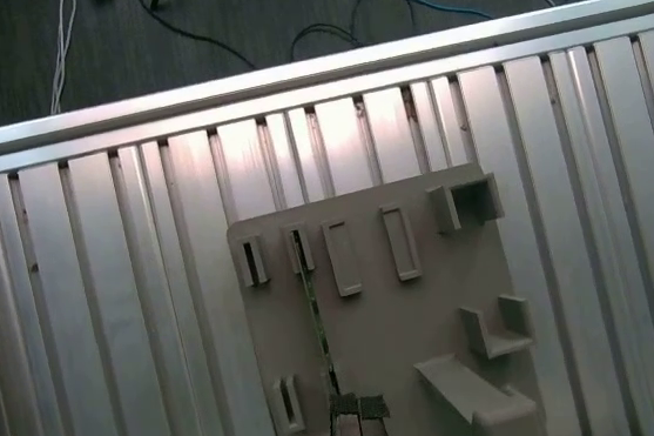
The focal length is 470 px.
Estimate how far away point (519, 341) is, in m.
0.329
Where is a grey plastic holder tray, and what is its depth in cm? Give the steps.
Position in the image: (426, 324)
Opposite edges: (261, 370), (527, 305)
Size in pixels = √((527 - 261)² + (370 - 305)²) = 274 px
Real size ≈ 20.1 cm
Depth = focal length · real size / size in pixels = 470 · 20.1 / 274 = 34.5 cm
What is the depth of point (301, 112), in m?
0.371
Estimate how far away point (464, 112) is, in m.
0.381
